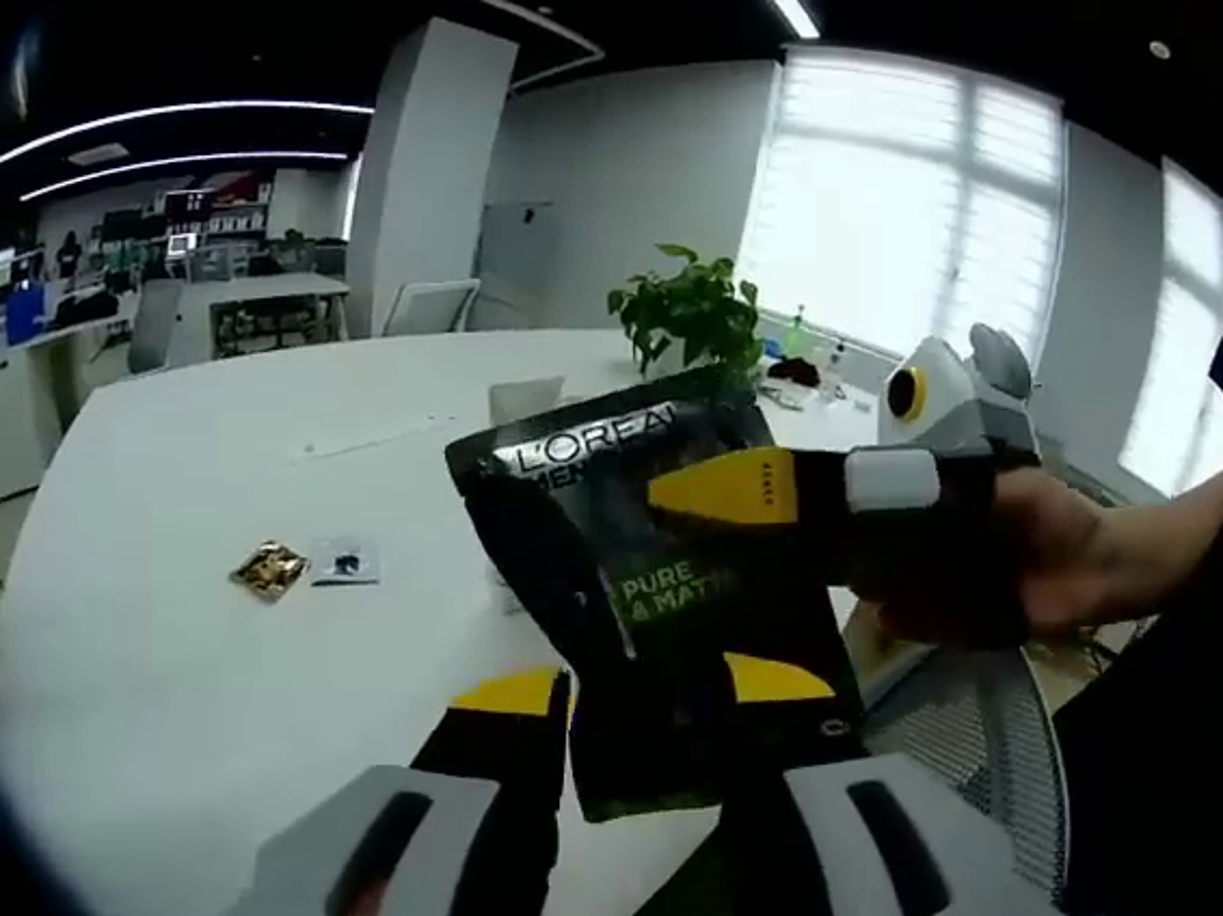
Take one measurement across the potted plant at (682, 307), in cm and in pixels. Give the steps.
Physical size ≈ 36.4 cm
Opposite edges: (610, 309), (755, 306)
Size in pixels = √((755 - 610)² + (309 - 306)²) = 145 px
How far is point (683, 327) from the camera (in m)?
0.98
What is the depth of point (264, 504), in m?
0.38
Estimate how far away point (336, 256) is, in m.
3.14
